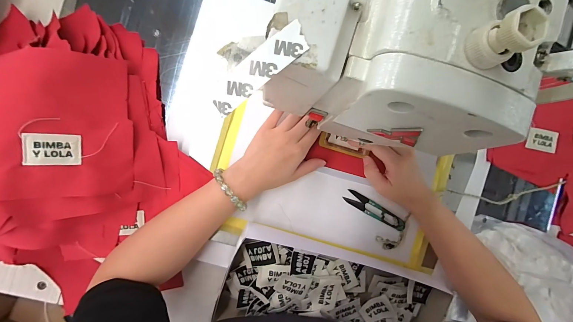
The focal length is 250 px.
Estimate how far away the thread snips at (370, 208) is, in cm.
38.6
